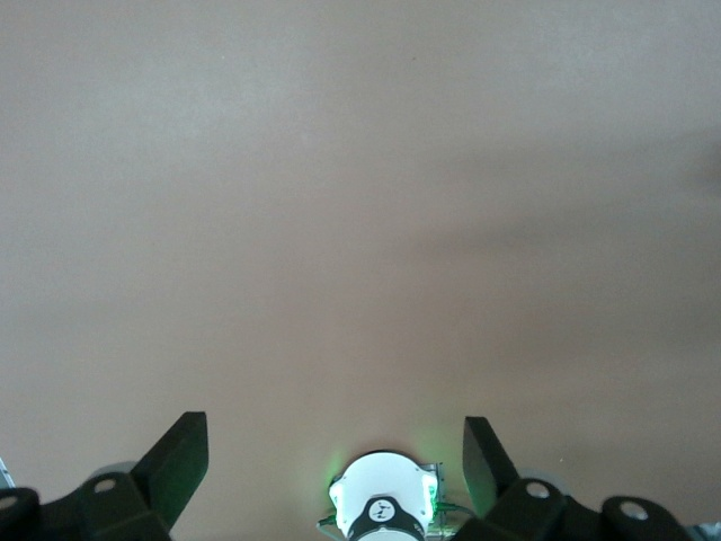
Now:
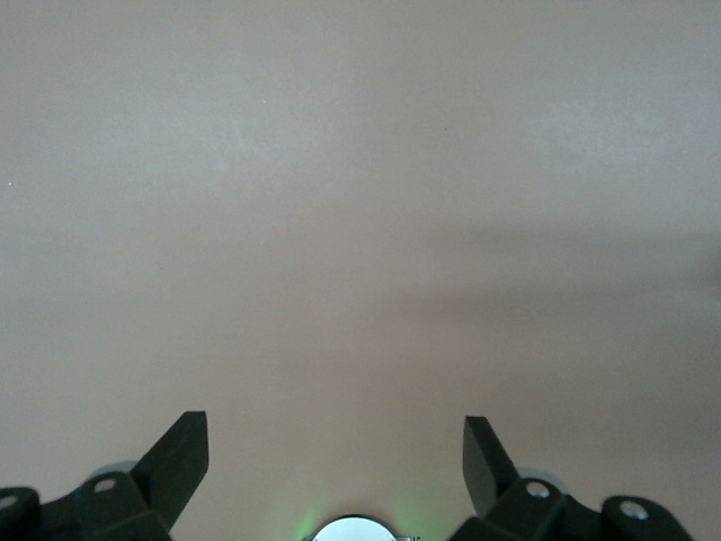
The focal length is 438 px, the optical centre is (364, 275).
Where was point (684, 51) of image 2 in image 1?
out of view
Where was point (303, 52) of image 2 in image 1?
out of view
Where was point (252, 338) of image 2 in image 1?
[254, 299]
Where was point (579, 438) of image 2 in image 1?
[585, 353]
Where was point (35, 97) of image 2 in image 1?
out of view
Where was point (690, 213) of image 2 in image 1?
[679, 111]
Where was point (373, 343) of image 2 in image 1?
[372, 287]
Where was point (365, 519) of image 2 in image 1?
[388, 453]
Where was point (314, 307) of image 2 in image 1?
[309, 260]
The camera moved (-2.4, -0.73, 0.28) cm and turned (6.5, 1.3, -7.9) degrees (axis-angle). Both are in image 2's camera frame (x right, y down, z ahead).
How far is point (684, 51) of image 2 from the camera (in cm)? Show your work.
Same point in image 1: out of view, so can't triangulate
Estimated depth ≈ 55.8 cm
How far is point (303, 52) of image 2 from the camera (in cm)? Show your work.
Same point in image 1: out of view, so can't triangulate
Estimated depth ≈ 55.9 cm
